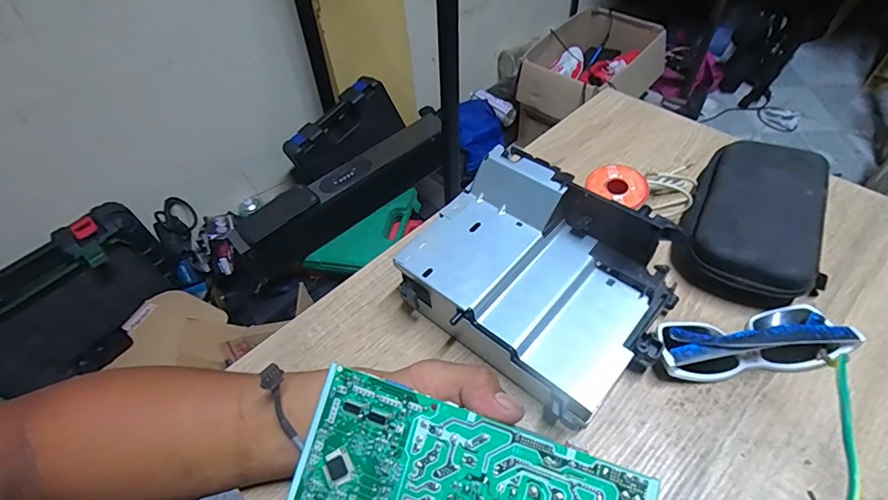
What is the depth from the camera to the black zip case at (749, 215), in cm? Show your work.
Opposite edges: (751, 140), (751, 307)
Actual size across the view: about 15.1 cm
Apparent size = 307 - 140 = 167 px
Focal length: about 470 px
Distance from the camera = focal length * actual size / apparent size = 470 * 15.1 / 167 = 42.5 cm
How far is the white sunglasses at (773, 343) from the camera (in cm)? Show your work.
Opposite edges: (660, 358), (860, 331)
Actual size across the view: about 15.5 cm
Apparent size = sqrt((860 - 660)^2 + (358 - 331)^2) = 202 px
Distance from the camera = focal length * actual size / apparent size = 470 * 15.5 / 202 = 36.1 cm
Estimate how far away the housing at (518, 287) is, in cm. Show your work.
Opposite edges: (451, 200), (654, 360)
Actual size across the view: about 20.2 cm
Apparent size = sqrt((654 - 451)^2 + (360 - 200)^2) = 258 px
Distance from the camera = focal length * actual size / apparent size = 470 * 20.2 / 258 = 36.8 cm
